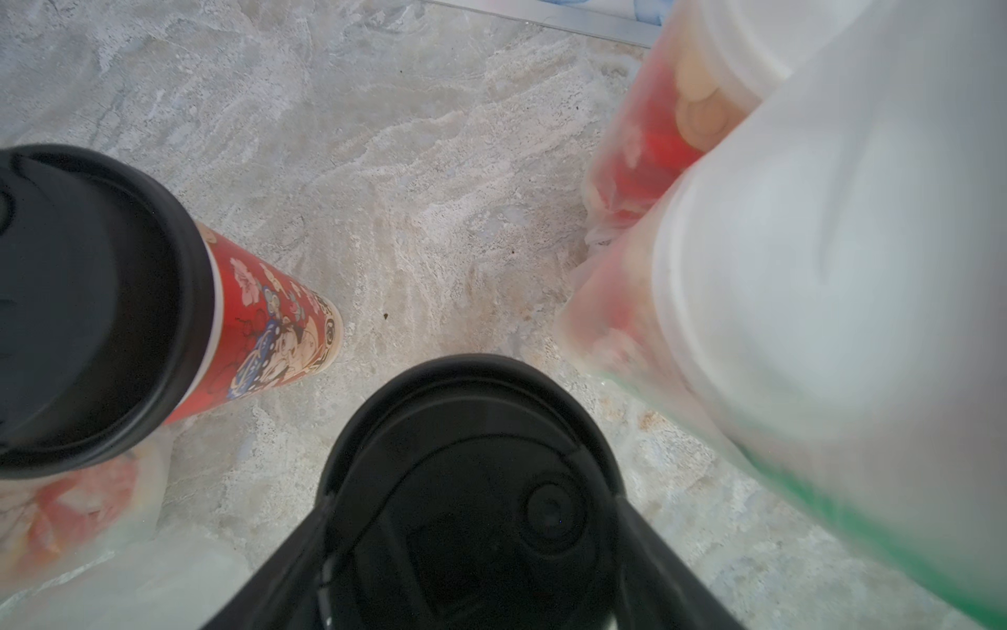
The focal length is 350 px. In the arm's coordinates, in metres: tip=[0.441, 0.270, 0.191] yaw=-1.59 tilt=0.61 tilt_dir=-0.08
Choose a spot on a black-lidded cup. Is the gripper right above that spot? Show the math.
Black-lidded cup: pixel (469, 491)
Where the gripper would land: (483, 516)
Error right in the image ≈ -0.004 m
Error up in the image ≈ 0.010 m
Image right, in the arm's axes = (cos(yaw), sin(yaw)) = (cos(-1.59), sin(-1.59)) = (-0.019, -1.000)
Image up, in the arm's axes = (-sin(yaw), cos(yaw)) = (1.000, -0.019)
Move = error right × image right + error up × image up = -0.004 × (-0.019, -1.000) + 0.010 × (1.000, -0.019) = (0.010, 0.004) m
Target = tip + move = (0.441, 0.270) + (0.010, 0.004) = (0.451, 0.274) m
Distance to move = √(0.010² + 0.004²) = 0.011 m
Lined up (within 0.02 m)? 0.011 < 0.02, so yes
